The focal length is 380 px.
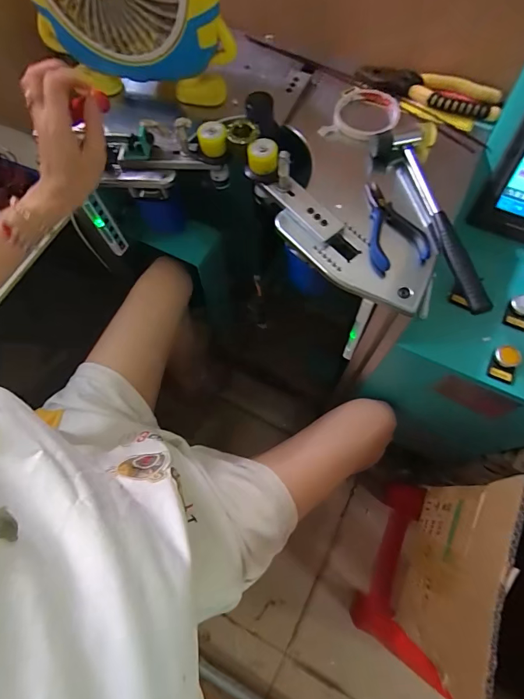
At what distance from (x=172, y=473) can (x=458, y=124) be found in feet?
1.94

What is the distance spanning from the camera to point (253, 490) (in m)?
0.56

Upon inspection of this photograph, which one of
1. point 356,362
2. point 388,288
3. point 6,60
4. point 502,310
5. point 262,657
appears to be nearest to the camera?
point 388,288

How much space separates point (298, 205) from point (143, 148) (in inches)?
8.79

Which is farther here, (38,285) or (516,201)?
(38,285)

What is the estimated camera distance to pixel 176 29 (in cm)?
47.2

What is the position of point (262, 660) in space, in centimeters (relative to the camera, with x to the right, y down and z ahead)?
(0.2, 78.9, 96.3)

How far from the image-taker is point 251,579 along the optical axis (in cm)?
55.2

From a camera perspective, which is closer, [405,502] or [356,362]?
[356,362]

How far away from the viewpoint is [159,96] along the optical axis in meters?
0.56

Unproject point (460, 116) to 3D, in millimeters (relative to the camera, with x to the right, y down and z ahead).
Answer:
(269, -316, 514)

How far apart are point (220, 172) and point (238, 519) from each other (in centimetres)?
48.1

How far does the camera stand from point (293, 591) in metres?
1.00

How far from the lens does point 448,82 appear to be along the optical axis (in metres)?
0.52

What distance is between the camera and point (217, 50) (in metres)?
0.50

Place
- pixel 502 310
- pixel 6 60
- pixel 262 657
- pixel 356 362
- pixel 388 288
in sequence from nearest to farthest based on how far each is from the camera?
1. pixel 388 288
2. pixel 502 310
3. pixel 356 362
4. pixel 6 60
5. pixel 262 657

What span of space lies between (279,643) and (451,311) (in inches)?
37.13

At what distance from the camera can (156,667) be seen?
217mm

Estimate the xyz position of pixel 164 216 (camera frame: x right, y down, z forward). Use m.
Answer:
(-0.184, -0.252, 0.717)

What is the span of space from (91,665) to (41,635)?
2.9cm

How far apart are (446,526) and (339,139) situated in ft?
1.80

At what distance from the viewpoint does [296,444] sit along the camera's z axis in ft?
2.07

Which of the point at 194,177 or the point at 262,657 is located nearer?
the point at 194,177
